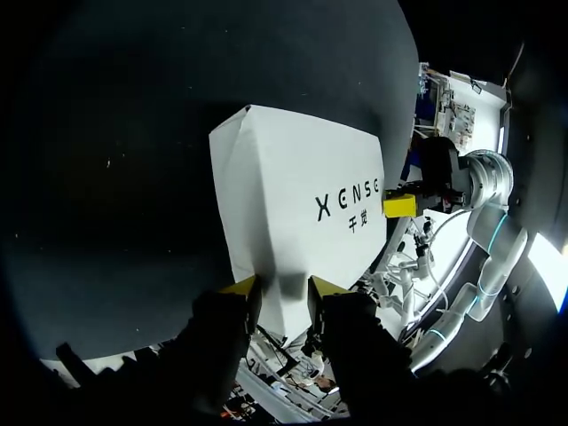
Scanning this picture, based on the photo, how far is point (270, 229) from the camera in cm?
9.8

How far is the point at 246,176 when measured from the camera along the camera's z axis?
9.6 centimetres

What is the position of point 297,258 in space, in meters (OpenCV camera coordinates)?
(0.008, 0.032, 0.115)

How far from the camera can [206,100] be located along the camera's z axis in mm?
93

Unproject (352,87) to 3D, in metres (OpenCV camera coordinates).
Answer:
(0.084, -0.151, 0.187)

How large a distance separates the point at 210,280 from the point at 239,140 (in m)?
0.127

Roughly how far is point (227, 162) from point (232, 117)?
2.6 centimetres

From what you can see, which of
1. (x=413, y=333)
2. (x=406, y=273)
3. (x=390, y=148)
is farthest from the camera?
(x=413, y=333)

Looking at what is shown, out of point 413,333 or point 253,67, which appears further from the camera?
point 413,333

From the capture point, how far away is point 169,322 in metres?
0.132

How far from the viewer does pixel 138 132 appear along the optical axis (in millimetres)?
73

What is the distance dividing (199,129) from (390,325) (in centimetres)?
592.8

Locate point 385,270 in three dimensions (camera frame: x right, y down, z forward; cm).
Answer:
(106.7, 65.7, 171.9)

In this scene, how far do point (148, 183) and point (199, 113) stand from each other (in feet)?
0.170

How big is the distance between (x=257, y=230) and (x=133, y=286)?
11.0 centimetres

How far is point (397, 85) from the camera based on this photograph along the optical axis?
0.967 feet

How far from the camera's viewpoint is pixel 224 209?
118 millimetres

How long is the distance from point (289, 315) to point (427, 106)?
4.646 metres

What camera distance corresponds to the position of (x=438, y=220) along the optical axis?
3.225 m

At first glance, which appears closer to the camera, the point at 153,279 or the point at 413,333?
the point at 153,279

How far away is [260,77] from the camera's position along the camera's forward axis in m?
0.110

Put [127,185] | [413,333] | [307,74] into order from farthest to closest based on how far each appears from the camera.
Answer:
[413,333]
[307,74]
[127,185]
